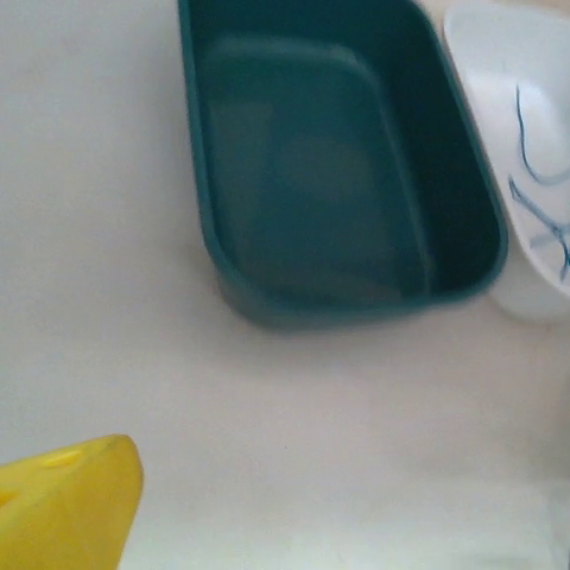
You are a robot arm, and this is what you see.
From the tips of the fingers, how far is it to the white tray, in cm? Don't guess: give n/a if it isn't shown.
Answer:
39.2 cm
